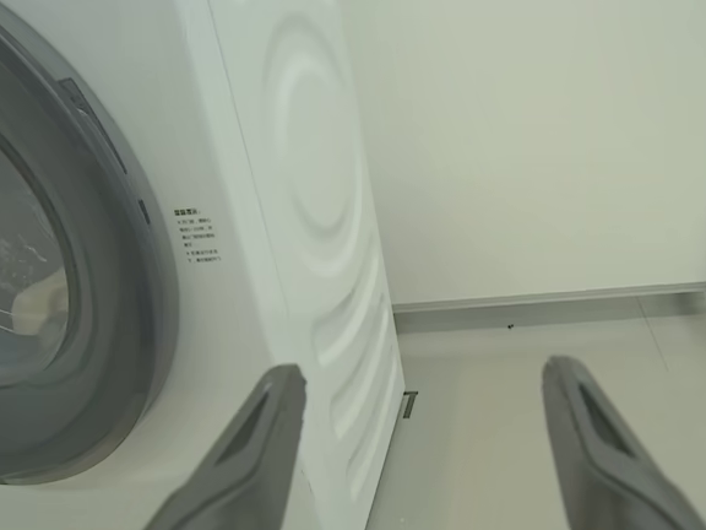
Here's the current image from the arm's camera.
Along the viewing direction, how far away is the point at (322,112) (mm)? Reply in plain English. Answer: In camera coordinates, the point at (322,112) has a depth of 758mm.
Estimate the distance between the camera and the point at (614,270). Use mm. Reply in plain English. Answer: The range from the camera to the point at (614,270) is 1164mm.
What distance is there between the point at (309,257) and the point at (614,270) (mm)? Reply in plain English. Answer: The point at (309,257) and the point at (614,270) sit about 755mm from each other.
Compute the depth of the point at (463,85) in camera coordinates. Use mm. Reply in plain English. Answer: Relative to the camera, the point at (463,85) sits at a depth of 1100mm.
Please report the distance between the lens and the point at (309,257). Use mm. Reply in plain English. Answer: The point at (309,257) appears at a camera distance of 669mm.
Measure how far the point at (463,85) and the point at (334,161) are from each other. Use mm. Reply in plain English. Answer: The distance separating the point at (463,85) and the point at (334,161) is roughly 433mm.
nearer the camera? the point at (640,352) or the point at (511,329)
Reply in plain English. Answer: Of the point at (640,352) and the point at (511,329), the shallower in depth is the point at (640,352).
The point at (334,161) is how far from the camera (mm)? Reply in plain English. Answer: From the viewpoint of this photo, the point at (334,161) is 779mm away.
